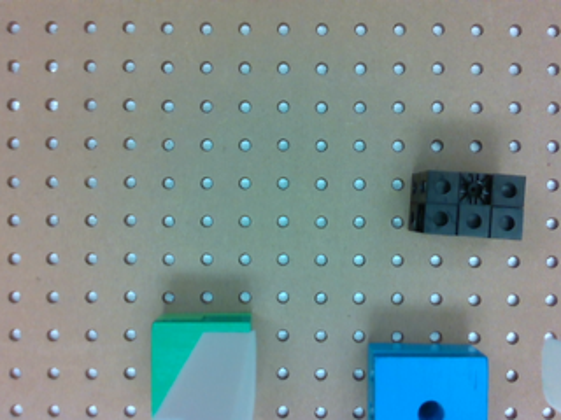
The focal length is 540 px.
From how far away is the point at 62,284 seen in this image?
1.179ft

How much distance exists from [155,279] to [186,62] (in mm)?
146

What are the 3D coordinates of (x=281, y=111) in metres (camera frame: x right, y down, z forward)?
(0.000, -0.065, 0.357)

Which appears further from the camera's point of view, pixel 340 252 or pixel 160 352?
pixel 340 252

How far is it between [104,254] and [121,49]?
13.6 cm

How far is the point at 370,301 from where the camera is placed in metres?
0.359

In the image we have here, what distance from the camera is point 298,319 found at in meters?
0.359

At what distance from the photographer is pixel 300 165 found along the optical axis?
1.170ft

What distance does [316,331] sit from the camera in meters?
0.359

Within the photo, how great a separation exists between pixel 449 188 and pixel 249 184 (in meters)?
0.127

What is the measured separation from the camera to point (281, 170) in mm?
357

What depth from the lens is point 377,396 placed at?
0.329 metres

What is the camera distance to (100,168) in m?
0.358

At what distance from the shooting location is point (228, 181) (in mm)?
357

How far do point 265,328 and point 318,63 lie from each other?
179 millimetres

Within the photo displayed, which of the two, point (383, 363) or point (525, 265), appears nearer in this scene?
point (383, 363)

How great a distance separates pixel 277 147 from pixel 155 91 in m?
0.089

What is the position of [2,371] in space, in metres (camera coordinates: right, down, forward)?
(-0.186, 0.109, 0.361)

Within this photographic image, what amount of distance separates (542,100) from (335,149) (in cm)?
13.9

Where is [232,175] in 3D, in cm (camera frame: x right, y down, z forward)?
(-3.3, -2.2, 35.7)
